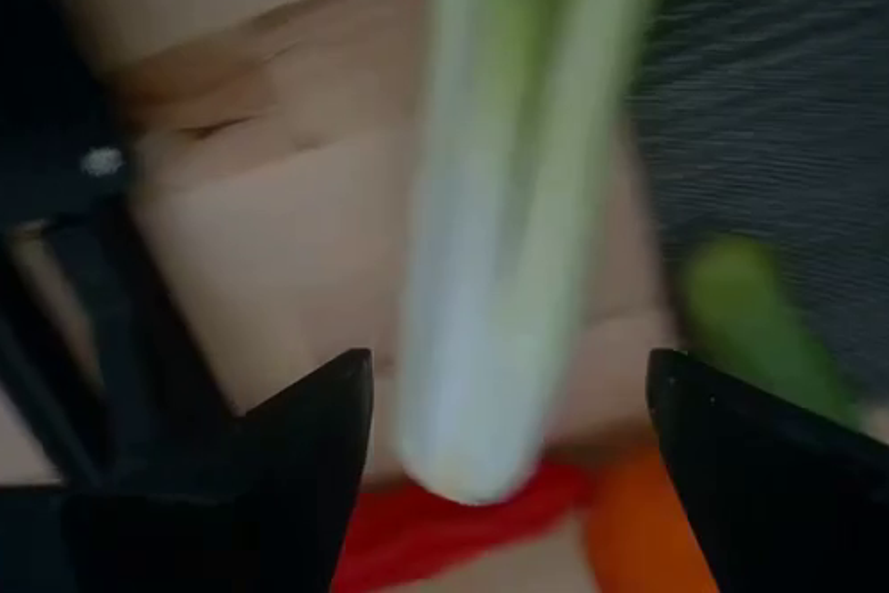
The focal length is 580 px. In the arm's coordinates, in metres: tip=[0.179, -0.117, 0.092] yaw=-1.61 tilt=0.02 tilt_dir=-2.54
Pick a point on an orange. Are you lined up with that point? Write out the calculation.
Orange: at (644, 551)
Going straight down, the gripper lands at: (496, 260)
Offset right in the image ≈ 0.051 m
Offset up in the image ≈ -0.099 m
Image right, in the arm's axes = (cos(yaw), sin(yaw)) = (cos(-1.61), sin(-1.61)) = (-0.039, -0.999)
Image up, in the arm's axes = (-sin(yaw), cos(yaw)) = (0.999, -0.039)
Move = offset right * image right + offset up * image up = 0.051 * (-0.039, -0.999) + (-0.099) * (0.999, -0.039) = (-0.101, -0.047) m
Target = tip + move = (0.179, -0.117) + (-0.101, -0.047) = (0.078, -0.164) m
Distance to move = sqrt((-0.101)^2 + (-0.047)^2) = 0.111 m
Lined up (within 0.02 m)? 0.111 >= 0.02, so no
